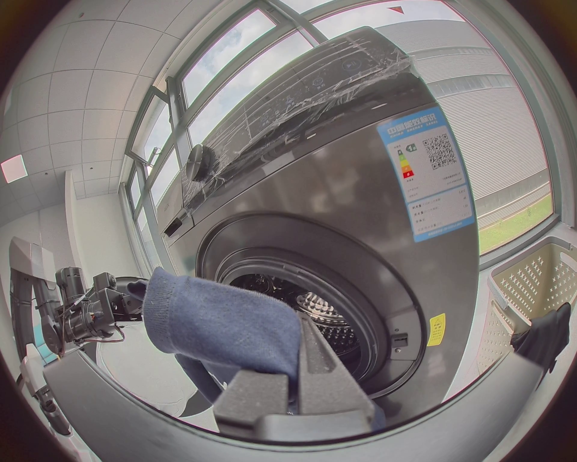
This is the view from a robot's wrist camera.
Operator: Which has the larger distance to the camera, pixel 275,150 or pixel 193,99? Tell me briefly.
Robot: Pixel 193,99 is more distant.
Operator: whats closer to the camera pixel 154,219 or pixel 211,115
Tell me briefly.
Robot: It looks like pixel 211,115 is nearer.
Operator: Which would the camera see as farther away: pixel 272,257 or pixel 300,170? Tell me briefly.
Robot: Pixel 272,257 sits farther back.
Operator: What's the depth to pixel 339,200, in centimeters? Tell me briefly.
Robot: I'd estimate 14.5 centimeters.
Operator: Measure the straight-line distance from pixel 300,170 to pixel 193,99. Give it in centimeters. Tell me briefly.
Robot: Best guess: 202.4 centimeters.
